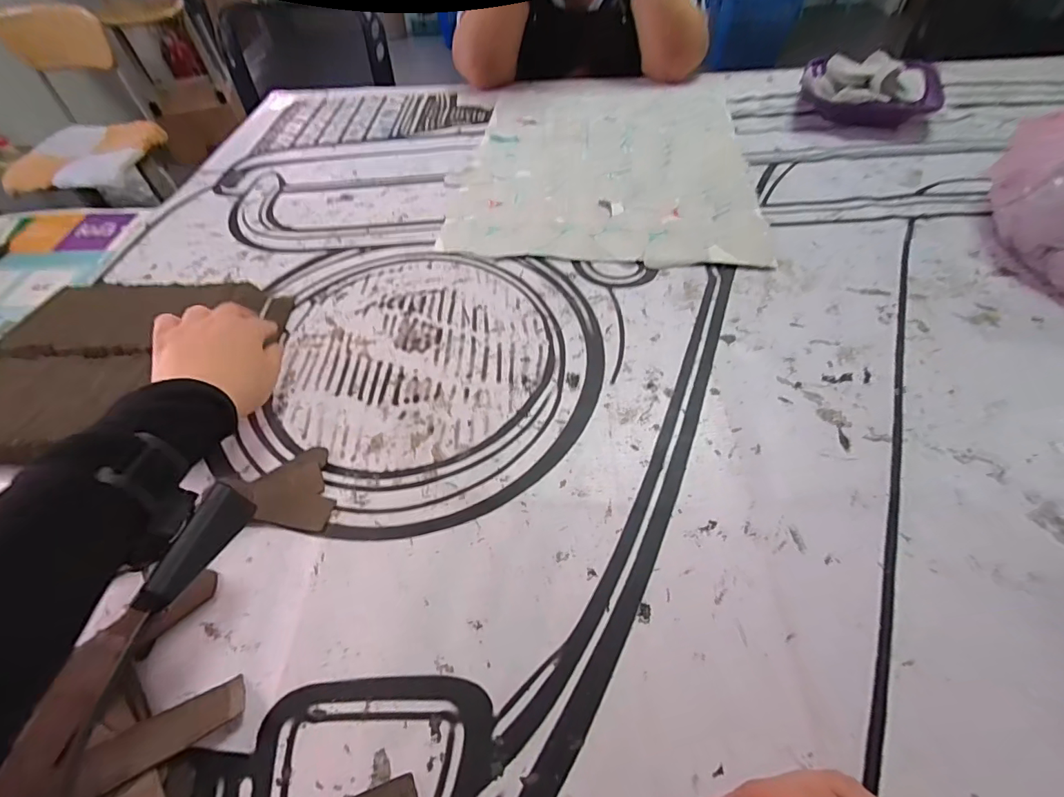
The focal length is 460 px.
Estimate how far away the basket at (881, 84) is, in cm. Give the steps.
Opposite edges: (801, 89), (943, 89)
Actual size ≈ 21.3 cm
Size in pixels = 943 − 801 = 142 px
Distance from the camera = focal length × actual size / size in pixels = 460 × 21.3 / 142 = 69.0 cm
